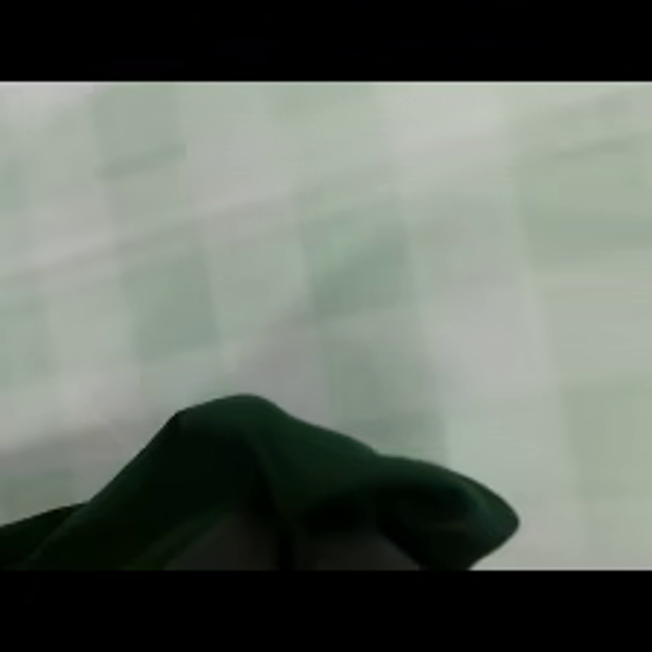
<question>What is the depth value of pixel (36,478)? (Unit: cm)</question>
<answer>Somewhere near 30.2 cm.</answer>
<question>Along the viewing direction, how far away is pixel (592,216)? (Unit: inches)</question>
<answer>Maybe 9.0 in.</answer>
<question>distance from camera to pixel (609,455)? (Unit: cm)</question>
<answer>I'd estimate 22.7 cm.</answer>
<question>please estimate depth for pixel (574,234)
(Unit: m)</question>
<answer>Looks like 0.231 m.</answer>
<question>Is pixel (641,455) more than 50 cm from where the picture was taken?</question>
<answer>no</answer>
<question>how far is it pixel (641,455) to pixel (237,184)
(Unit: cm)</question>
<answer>Estimated: 18.0 cm.</answer>
